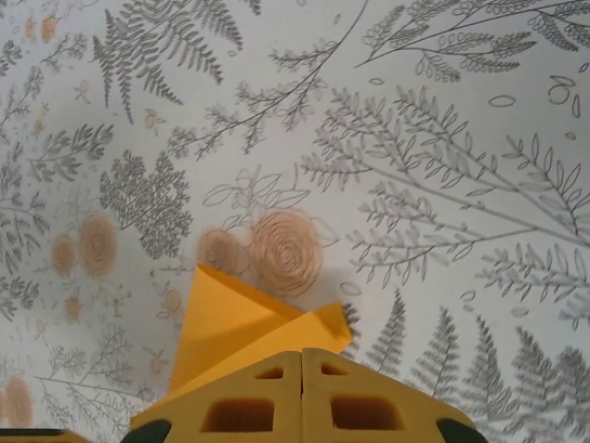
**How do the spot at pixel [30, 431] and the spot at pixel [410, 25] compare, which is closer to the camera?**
The spot at pixel [410, 25]

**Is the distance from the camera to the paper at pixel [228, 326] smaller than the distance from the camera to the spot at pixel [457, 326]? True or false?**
False

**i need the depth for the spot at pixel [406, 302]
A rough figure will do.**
163 millimetres

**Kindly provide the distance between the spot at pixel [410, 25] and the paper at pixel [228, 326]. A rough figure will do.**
154 millimetres

